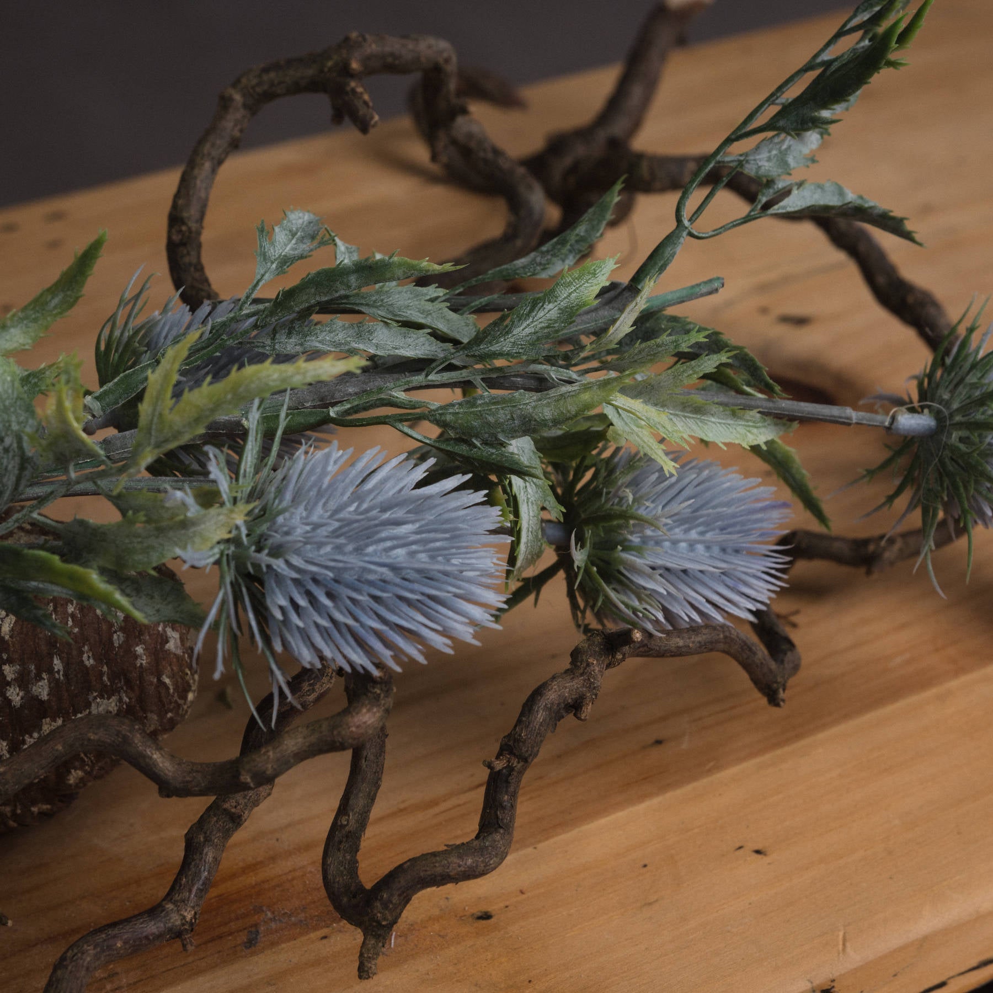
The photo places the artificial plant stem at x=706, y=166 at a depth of 0.354m.
